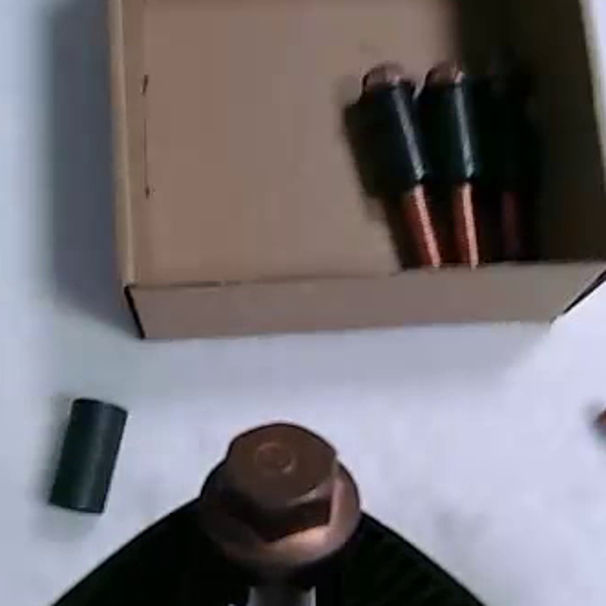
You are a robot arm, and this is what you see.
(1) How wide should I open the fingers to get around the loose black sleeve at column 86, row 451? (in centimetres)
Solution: Just about 1.9 centimetres.
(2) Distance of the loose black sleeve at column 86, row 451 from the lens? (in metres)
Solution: About 0.285 metres from the camera.
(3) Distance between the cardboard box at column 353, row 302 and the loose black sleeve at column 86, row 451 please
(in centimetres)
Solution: ~10.6 centimetres
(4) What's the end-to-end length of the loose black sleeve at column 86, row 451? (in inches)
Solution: It measures roughly 1.5 inches.
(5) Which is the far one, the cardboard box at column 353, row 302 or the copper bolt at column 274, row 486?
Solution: The more distant is the cardboard box.
